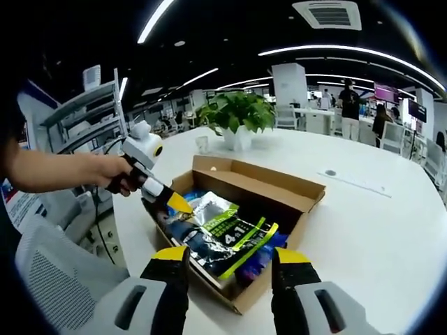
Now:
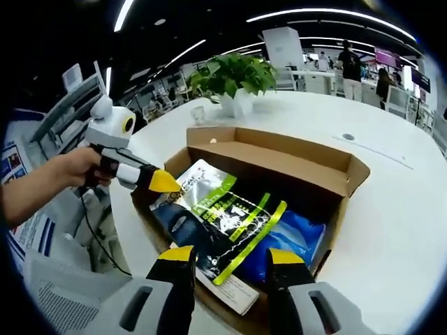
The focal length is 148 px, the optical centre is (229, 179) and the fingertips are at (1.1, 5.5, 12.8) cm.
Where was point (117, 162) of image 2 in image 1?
[146, 176]
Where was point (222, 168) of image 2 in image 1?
[218, 190]
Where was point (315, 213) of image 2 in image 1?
[283, 226]
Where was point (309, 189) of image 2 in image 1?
[278, 206]
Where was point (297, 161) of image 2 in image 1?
[277, 190]
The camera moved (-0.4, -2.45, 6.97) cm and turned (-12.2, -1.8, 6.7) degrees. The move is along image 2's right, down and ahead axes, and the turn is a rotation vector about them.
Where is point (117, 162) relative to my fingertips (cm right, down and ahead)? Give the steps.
Same point in image 1: (146, 176)
Lens distortion: too large to triangulate
Depth ≈ 15.3 cm
Right of the camera ≈ -14.8 cm
Down from the camera ≈ -2.3 cm
Offset = (right, down, depth) - fingertips = (-14.8, -2.3, 15.3) - (1.1, 5.5, 12.8) = (-15.9, -7.8, 2.5) cm
Is that point where the fingertips would close? no
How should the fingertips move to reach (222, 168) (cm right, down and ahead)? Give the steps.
Same point in image 1: (218, 190)
Lens distortion: small
Corrected for the turn = (218, 190) rotated by (12.2, 1.8, -6.7) degrees = (222, 159)
Parallax in y = 159 - 168 = -9 px, too small to triangulate
Depth ≈ 24.9 cm
Right of the camera = (x - centre x) * depth / focal length = (222 - 229) * 24.9 / 148 = -1.2 cm
Down from the camera = (y - centre y) * depth / focal length = (168 - 179) * 24.9 / 148 = -1.9 cm
Offset = (right, down, depth) - fingertips = (-1.2, -1.9, 24.9) - (1.1, 5.5, 12.8) = (-2.3, -7.4, 12.1) cm
Is that point where the fingertips would close? no
